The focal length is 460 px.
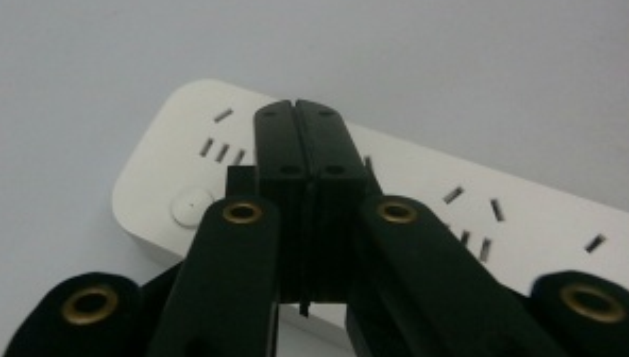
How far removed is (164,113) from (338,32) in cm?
10.0

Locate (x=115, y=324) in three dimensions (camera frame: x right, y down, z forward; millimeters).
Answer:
(-25, 19, 57)

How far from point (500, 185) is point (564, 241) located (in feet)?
0.08

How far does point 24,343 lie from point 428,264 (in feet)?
0.17

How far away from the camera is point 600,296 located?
6.7 cm

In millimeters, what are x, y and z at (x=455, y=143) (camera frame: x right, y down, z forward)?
(58, -15, 199)

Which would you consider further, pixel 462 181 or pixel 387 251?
pixel 462 181

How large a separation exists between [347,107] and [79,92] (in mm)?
127

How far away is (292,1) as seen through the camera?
0.23 meters

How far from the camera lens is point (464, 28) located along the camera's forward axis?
0.741 ft

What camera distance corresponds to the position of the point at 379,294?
0.244ft

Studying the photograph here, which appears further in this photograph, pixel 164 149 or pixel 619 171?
pixel 619 171

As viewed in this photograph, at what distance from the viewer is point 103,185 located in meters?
0.19

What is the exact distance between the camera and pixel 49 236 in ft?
0.58

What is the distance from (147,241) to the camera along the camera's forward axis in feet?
0.49

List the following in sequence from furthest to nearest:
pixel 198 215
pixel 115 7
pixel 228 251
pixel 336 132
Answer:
1. pixel 115 7
2. pixel 198 215
3. pixel 336 132
4. pixel 228 251

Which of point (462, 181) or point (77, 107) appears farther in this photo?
point (77, 107)

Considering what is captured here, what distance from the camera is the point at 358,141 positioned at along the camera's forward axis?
0.536 feet

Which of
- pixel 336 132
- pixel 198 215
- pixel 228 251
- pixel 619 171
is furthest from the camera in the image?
pixel 619 171

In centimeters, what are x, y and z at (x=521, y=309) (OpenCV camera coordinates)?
(2.5, 1.6, 6.1)

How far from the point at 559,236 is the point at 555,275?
90mm

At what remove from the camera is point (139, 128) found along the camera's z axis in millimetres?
200
